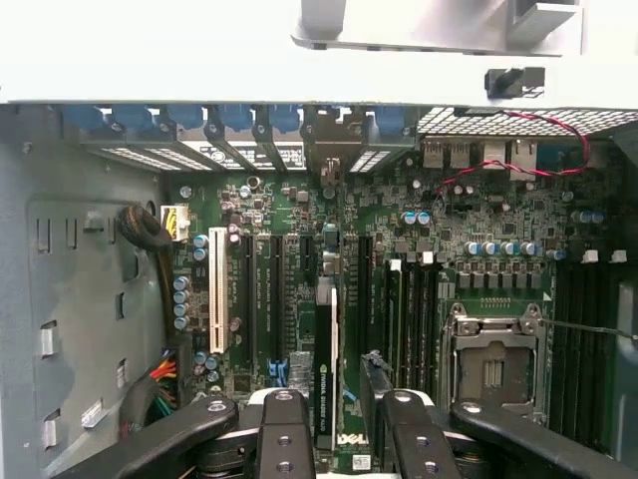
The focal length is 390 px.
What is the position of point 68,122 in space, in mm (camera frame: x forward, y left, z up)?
(164, 105, 51)

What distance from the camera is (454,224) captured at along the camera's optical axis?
277 mm

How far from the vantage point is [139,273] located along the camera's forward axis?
0.776 feet

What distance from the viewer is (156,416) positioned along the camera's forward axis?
248mm

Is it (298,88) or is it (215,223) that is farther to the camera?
(215,223)

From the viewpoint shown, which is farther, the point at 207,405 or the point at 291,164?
the point at 291,164

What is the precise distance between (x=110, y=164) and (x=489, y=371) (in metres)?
0.281

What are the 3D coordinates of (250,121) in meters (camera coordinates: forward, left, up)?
(0.158, 0.027, 0.050)

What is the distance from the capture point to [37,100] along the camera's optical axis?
0.124 metres

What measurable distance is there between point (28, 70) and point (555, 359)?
34.0 cm

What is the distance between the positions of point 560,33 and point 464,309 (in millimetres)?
217

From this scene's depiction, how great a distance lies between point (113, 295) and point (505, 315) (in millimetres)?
258

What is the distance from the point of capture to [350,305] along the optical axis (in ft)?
0.915

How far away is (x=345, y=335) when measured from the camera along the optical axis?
0.915 feet

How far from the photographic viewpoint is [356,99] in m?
0.125

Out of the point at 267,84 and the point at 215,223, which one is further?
the point at 215,223

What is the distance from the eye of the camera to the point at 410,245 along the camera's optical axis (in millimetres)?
277
